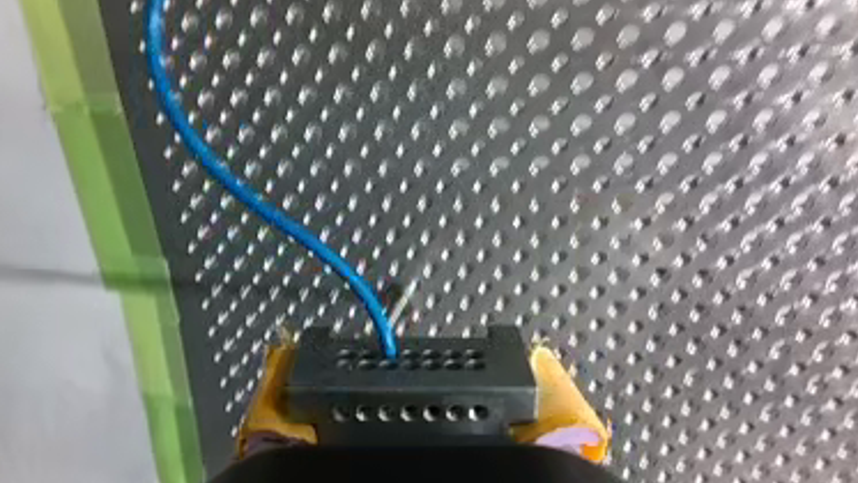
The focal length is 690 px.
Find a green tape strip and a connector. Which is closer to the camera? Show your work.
Green tape strip: at (125, 212), depth ≈ 43.0 cm
Connector: at (415, 380), depth ≈ 11.1 cm
Depths: 11.1 < 43.0
Closer to the camera: connector
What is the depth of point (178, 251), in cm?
43.2
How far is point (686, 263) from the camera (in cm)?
35.2
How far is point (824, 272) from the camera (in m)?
0.335
